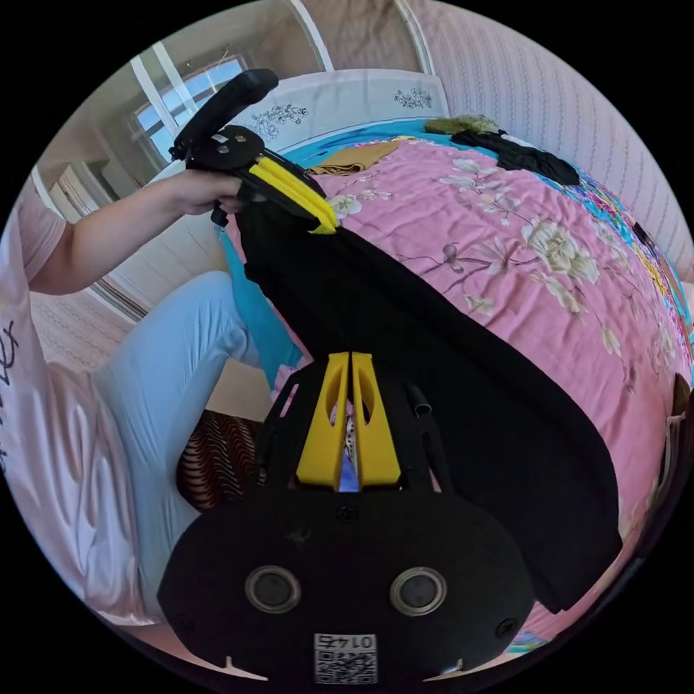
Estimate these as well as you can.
- depth at point [383, 207]: 0.323m
- far object point [392, 439] vs point [264, 520]: point [392, 439]
- measured depth of point [216, 354]: 0.363m
